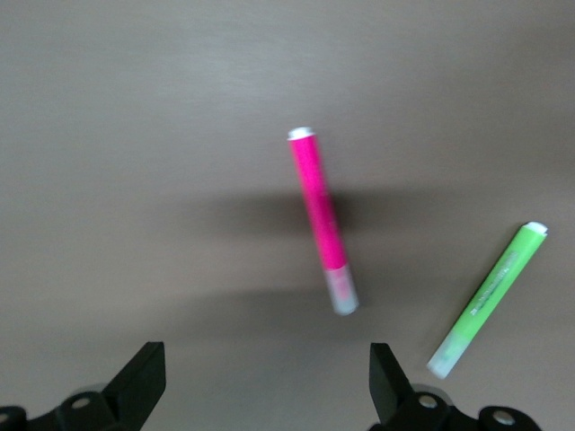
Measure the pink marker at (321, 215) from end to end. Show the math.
True size ~ 13.6 cm
Edges: (299, 127), (347, 313)
Apparent size = sqrt((347 - 299)**2 + (313 - 127)**2) = 192 px
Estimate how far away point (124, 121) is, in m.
0.218
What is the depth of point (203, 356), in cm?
26.4
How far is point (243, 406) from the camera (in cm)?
27.7
